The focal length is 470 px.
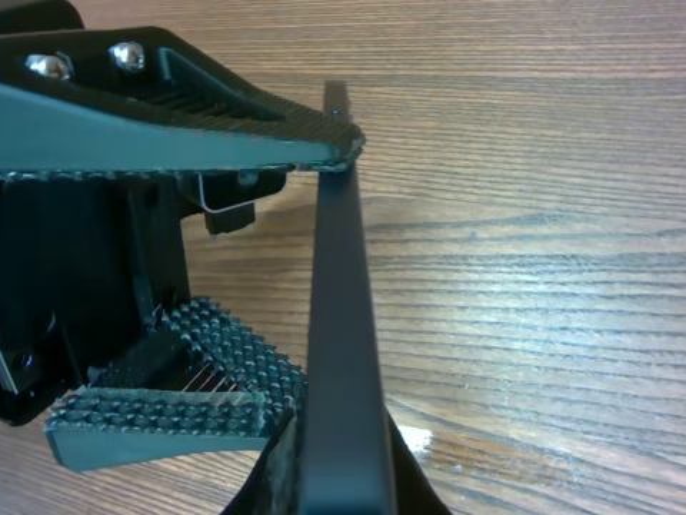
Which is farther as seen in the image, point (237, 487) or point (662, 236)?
point (237, 487)

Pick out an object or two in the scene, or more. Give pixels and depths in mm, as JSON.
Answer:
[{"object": "table", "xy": [612, 286], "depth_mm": 248}]

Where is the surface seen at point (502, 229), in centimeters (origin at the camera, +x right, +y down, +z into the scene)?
(9.4, -1.6, 27.3)

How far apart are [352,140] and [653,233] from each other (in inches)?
9.09

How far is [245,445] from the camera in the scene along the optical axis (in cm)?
12.6

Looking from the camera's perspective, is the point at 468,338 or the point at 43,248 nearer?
the point at 43,248

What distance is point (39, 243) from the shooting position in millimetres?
115

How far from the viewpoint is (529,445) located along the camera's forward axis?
237 millimetres

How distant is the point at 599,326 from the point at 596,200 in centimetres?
7.3

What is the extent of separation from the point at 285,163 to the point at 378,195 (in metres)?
0.215

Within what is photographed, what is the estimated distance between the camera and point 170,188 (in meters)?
0.155

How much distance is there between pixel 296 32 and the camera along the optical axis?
1.172 ft

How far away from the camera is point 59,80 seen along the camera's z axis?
8.2 centimetres

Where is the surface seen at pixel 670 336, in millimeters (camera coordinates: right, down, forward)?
(169, 41, 235)

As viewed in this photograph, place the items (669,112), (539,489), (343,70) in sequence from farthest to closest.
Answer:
(343,70), (669,112), (539,489)

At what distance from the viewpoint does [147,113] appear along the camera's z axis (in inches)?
3.29

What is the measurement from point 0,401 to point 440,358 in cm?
20.0

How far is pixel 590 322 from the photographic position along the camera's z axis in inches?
9.70
